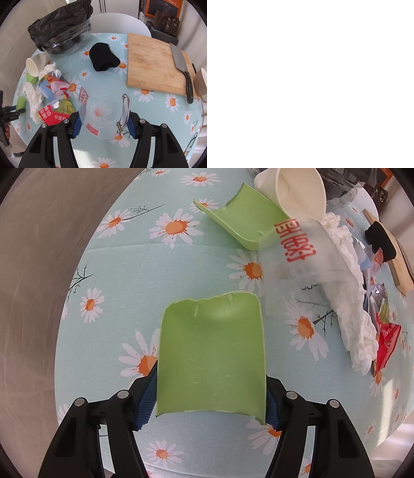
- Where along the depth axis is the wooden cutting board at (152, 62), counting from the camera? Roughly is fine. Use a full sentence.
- Relative to the camera, the wooden cutting board at (152, 62) sits at a depth of 0.21 m.
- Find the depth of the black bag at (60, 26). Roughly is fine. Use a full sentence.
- Looking through the camera, the black bag at (60, 26) is about 0.14 m away.
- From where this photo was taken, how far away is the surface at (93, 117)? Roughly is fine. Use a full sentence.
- From the lens, the surface at (93, 117) is about 0.09 m away.
